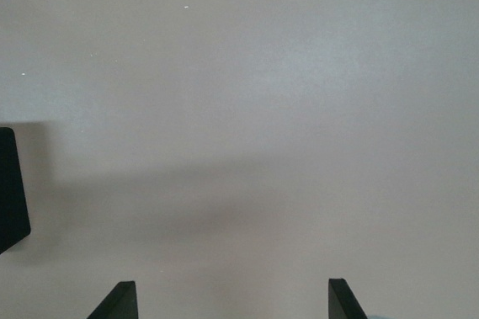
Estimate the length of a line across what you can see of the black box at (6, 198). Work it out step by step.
Actual size ~ 22.5 cm
Edges: (6, 128), (6, 249)
Size in the image = 249 - 128 = 121 px
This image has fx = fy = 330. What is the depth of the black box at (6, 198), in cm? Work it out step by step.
Depth = focal length * actual size / size in the image = 330 * 22.5 / 121 = 61.4 cm
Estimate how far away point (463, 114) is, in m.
0.589
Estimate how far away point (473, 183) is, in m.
0.612
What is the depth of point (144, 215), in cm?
65.2
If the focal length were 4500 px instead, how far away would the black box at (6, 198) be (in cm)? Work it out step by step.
Depth = focal length * actual size / size in the image = 4500 * 22.5 / 121 = 836.8 cm
